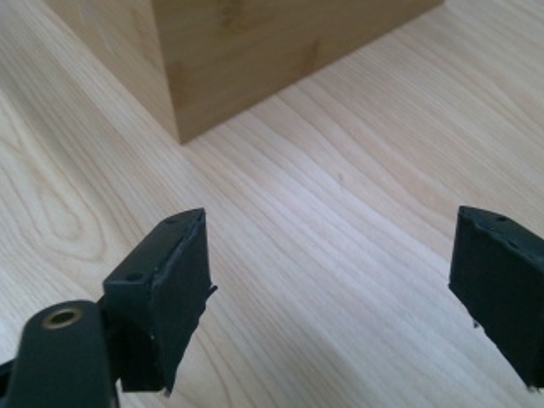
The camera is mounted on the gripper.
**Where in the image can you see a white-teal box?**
No white-teal box visible

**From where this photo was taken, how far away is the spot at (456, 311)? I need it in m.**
0.146 m

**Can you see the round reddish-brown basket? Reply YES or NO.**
NO

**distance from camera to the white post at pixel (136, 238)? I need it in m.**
No white post in this image

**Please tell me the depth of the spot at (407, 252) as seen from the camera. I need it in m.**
0.158 m

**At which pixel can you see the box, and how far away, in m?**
(218, 51), 0.151 m

